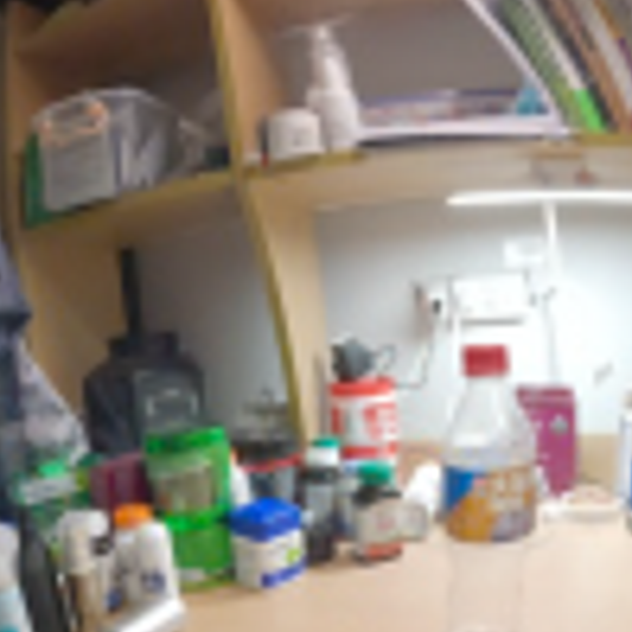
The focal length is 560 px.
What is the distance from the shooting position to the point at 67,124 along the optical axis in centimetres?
71.7

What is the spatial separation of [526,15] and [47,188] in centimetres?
73.1

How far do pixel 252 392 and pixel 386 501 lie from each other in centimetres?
53.8

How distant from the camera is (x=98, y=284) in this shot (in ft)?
3.133

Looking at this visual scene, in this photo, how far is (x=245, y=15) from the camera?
2.540 ft

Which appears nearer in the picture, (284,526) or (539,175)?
(284,526)

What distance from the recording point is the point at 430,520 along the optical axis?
67.3cm

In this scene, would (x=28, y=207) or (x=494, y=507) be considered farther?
(x=28, y=207)

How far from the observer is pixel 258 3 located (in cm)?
80.9

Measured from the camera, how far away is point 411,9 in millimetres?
952

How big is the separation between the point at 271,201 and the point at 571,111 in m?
0.431

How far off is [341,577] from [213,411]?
24.25 inches

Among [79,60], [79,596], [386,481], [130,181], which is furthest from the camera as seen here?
[79,60]

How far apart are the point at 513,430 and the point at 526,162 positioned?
1.429 ft

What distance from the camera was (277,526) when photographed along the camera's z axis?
0.547m

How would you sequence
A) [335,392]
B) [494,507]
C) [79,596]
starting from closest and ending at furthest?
1. [494,507]
2. [79,596]
3. [335,392]

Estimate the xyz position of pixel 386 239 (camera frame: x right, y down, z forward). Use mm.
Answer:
(130, -144, 1015)

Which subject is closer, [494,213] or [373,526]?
[373,526]

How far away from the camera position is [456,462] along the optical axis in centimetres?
34.0

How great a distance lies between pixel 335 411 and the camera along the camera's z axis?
2.665ft

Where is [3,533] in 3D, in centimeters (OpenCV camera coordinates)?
(-32.3, 21.5, 48.1)

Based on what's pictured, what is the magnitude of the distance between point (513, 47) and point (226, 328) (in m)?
0.760

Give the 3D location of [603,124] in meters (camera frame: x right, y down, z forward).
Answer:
(0.371, -0.265, 0.609)
